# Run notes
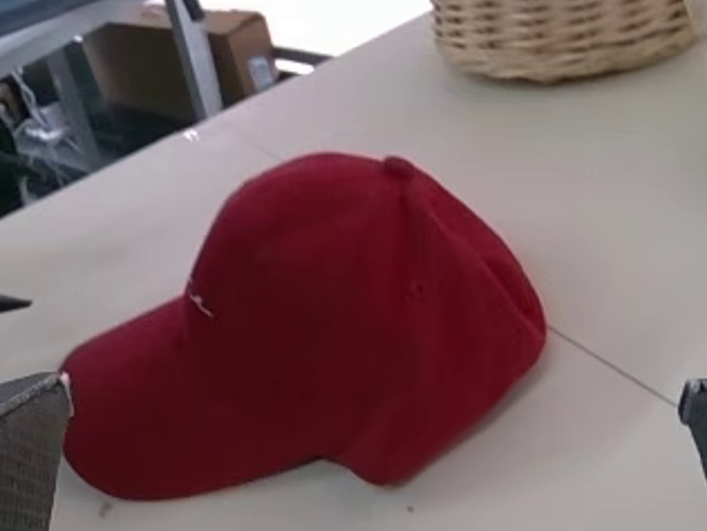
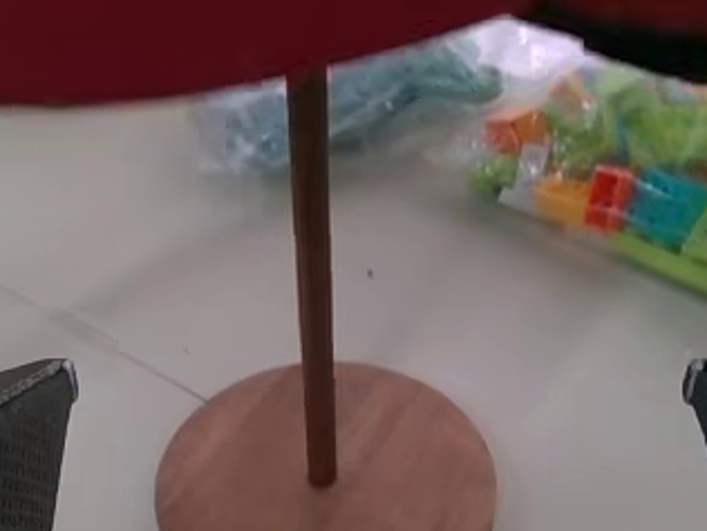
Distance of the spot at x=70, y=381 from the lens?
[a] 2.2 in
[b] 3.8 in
[b]
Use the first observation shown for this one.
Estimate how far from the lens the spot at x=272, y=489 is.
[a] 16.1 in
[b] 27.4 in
[a]
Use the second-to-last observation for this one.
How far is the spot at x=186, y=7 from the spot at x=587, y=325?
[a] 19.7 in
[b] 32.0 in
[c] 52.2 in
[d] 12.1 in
[c]
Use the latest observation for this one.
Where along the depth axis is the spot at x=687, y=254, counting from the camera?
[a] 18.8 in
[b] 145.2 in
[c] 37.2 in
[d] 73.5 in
[a]
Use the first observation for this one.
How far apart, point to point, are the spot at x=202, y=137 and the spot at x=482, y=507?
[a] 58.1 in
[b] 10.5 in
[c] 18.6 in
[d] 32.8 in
[c]
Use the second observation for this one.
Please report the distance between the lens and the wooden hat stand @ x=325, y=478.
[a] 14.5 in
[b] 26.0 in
[a]
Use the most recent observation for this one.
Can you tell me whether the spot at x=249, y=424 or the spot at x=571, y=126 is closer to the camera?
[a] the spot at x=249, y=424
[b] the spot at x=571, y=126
[a]
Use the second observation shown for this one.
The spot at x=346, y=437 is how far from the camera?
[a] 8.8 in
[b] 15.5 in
[b]
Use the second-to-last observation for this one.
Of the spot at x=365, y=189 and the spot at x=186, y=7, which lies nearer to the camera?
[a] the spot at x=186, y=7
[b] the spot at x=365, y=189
[b]
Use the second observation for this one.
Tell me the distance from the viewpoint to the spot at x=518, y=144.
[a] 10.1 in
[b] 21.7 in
[b]
